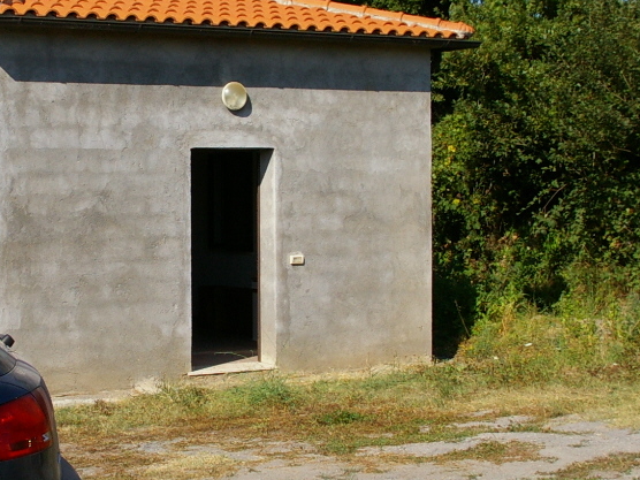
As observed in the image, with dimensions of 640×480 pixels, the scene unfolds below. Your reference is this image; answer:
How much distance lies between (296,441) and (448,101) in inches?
501

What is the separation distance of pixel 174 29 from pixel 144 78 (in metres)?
0.57

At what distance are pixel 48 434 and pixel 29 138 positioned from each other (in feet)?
23.0

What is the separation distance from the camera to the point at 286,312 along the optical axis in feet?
41.3

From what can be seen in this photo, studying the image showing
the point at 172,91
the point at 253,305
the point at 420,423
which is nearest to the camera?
the point at 420,423

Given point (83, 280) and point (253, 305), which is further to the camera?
point (253, 305)

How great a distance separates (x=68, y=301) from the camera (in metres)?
11.3

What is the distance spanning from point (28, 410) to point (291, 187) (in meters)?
8.37

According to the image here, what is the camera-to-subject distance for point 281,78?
1255 centimetres

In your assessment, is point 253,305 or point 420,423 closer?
point 420,423

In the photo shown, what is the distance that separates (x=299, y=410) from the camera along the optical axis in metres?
10.6

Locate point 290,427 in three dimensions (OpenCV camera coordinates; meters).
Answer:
(-0.25, 1.50, 9.80)

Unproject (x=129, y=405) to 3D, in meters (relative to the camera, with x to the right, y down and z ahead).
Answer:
(-1.72, 1.51, 10.84)

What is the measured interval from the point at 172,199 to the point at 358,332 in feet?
8.58

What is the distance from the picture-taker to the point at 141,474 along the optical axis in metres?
7.97

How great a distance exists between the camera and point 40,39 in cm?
1105

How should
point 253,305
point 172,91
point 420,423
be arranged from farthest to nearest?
point 253,305
point 172,91
point 420,423

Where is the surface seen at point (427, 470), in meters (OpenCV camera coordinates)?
(0.67, 1.48, 8.08)

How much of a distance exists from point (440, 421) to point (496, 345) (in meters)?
4.51

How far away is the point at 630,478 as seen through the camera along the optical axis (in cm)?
770

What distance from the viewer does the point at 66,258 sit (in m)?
11.3

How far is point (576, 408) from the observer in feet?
34.2
